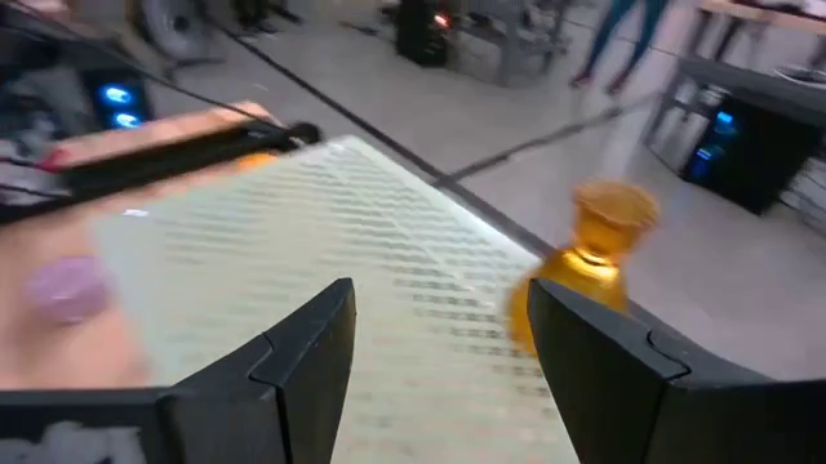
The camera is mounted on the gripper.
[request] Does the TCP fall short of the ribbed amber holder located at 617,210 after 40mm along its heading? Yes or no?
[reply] Yes.
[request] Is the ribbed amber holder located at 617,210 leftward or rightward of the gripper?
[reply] right
